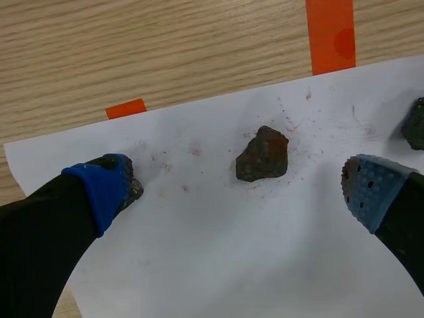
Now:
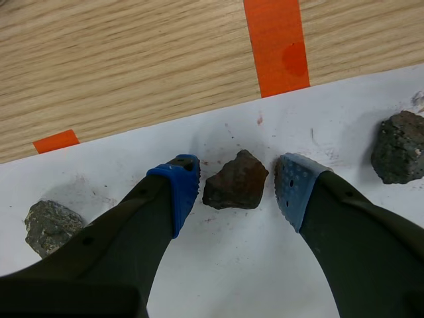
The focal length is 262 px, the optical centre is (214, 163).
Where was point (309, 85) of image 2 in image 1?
[355, 65]
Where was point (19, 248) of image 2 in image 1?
hidden
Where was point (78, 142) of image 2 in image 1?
[145, 110]
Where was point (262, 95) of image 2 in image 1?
[313, 73]
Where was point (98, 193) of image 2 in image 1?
[157, 158]
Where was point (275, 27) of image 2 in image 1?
[330, 14]
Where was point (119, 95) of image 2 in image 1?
[188, 69]
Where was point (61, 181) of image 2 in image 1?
[127, 145]
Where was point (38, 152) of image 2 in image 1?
[108, 118]
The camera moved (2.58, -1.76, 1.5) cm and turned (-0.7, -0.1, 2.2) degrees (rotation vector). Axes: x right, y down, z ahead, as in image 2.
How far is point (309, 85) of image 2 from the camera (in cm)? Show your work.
Match in image 1: (355, 65)
Lens distortion: small
With the camera's turn undone = (355, 65) rotated by (0.7, 0.1, -2.2) degrees = (352, 56)
Shift in x = 352 - 309 = 43 px
Pixels from centre = 352 - 214 = 138 px
Depth = (focal length × move right - pixels from centre × move ahead) / shift = (262 × 2.58 - 138 × 1.5) / 43 = (675.96 - 207) / 43 = 468.96 / 43 = 10.9 cm
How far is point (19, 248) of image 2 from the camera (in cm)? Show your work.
Match in image 1: hidden, so can't triangulate
Estimated depth ≈ 13.4 cm
